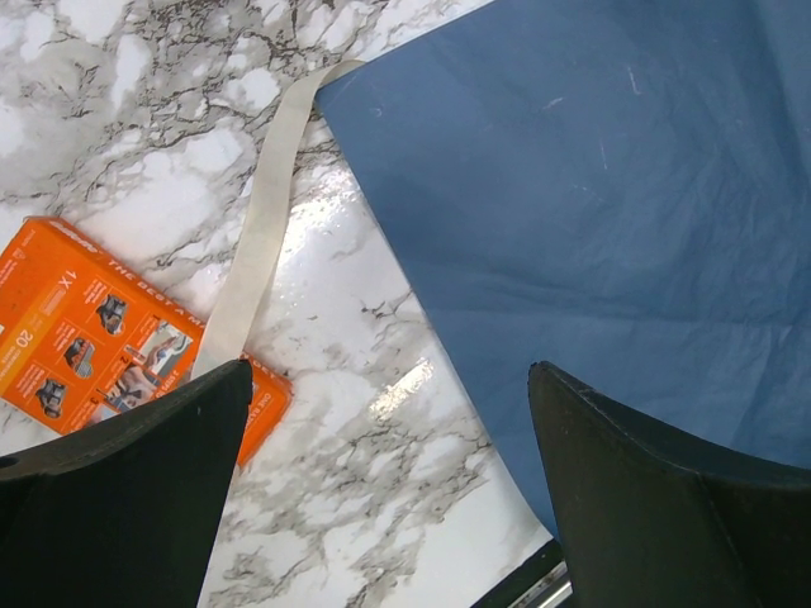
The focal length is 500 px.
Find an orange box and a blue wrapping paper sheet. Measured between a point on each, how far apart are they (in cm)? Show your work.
Orange box: at (94, 342), depth ≈ 28.3 cm
Blue wrapping paper sheet: at (581, 170), depth ≈ 31.3 cm
Offset in the image plane ≈ 31.0 cm
Depth offset = 31.3 − 28.3 = 3.0 cm
Distance = √(offset in the image plane² + depth offset²) = √(31.0² + 3.0²) = 31.1 cm
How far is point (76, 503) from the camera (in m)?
0.072
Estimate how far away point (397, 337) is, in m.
0.325
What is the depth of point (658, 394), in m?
0.349
